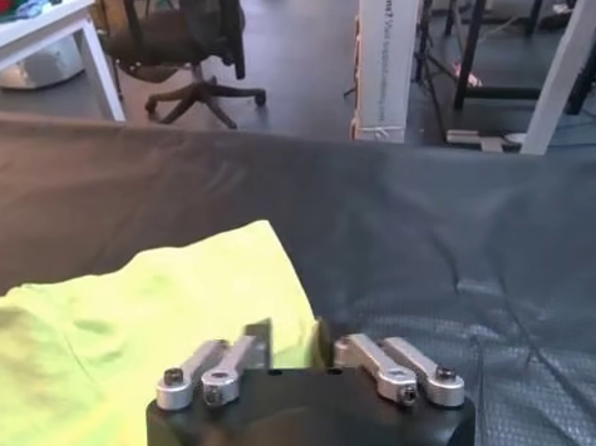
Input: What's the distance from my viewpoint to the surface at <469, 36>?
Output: Looks like 5.9 ft.
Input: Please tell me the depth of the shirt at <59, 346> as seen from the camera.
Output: About 0.7 ft from the camera.
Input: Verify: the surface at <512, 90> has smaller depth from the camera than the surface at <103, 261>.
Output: No.
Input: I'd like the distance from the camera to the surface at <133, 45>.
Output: About 5.3 ft.
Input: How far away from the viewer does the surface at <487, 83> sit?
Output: Approximately 7.3 ft.
